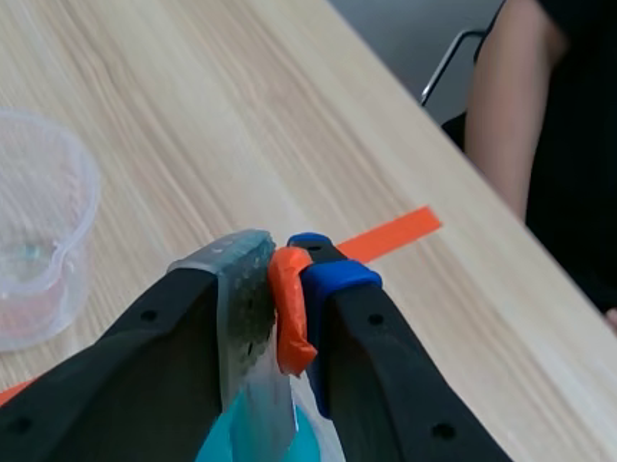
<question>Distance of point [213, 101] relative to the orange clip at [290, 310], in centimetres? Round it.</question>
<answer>33</answer>
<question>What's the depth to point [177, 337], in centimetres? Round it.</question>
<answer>9</answer>
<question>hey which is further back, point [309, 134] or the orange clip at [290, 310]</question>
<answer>point [309, 134]</answer>
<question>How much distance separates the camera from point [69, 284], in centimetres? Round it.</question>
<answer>26</answer>
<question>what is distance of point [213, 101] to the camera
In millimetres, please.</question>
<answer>414</answer>
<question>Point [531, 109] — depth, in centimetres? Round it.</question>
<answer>58</answer>
